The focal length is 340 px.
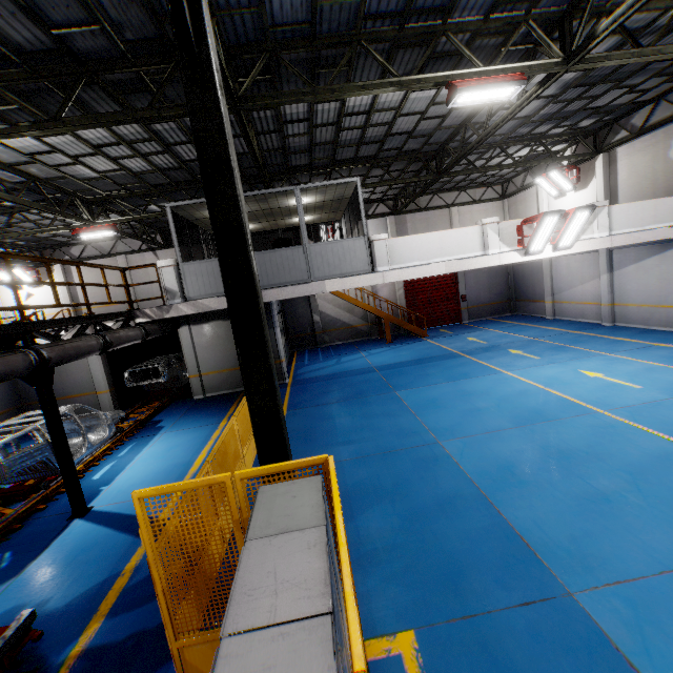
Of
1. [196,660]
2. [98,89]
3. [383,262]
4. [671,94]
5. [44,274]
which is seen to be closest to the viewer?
[196,660]

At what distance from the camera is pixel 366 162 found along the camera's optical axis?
14.8 meters

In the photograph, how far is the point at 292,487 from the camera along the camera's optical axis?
3066 mm

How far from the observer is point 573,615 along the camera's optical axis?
3693mm

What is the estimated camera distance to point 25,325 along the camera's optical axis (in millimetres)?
6590

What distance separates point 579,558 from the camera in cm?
436

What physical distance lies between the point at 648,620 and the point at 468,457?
3.58 metres

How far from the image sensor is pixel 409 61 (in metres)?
8.46

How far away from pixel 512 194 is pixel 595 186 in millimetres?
6318

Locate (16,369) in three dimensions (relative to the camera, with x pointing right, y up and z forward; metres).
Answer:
(-5.31, -0.55, 5.58)

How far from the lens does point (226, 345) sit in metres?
14.9

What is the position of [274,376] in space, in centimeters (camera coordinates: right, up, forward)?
(-90, -59, 490)

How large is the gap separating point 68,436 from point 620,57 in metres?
17.9

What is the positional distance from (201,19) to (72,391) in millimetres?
15676

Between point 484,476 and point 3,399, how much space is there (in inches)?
703

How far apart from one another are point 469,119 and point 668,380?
1030cm

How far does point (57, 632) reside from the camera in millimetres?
4480

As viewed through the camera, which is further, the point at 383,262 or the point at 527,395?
the point at 383,262

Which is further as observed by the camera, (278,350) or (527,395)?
(278,350)

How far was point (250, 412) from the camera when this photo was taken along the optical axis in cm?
480

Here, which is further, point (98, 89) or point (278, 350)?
point (278, 350)

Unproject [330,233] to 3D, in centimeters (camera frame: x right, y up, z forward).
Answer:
(-39, 686, 2253)

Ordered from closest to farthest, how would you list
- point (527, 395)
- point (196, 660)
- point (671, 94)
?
point (196, 660), point (527, 395), point (671, 94)
